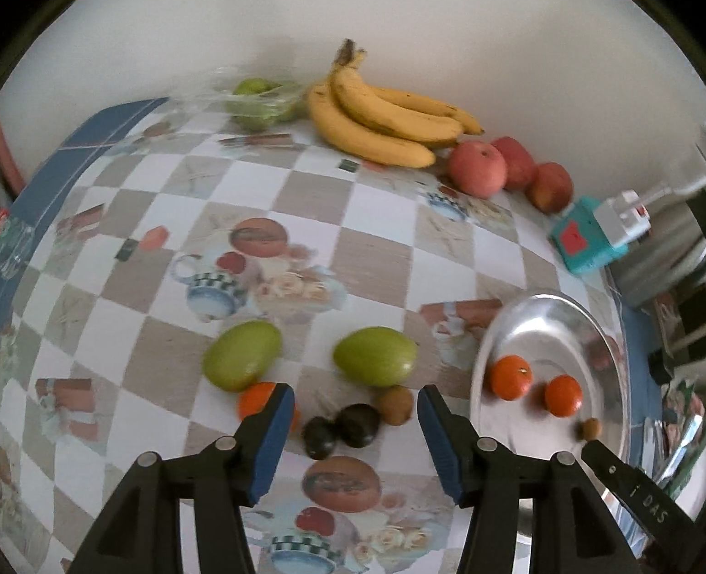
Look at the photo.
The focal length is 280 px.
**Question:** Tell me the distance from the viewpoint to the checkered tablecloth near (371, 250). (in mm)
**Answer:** 234

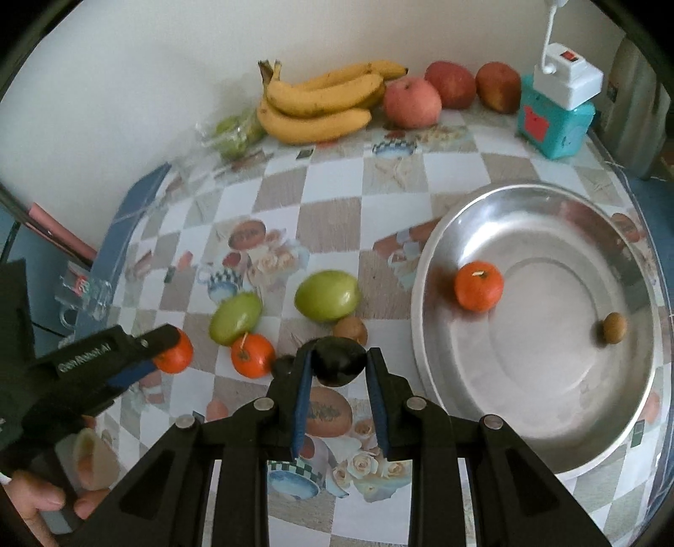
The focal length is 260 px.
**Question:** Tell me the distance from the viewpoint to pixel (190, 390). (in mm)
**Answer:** 220

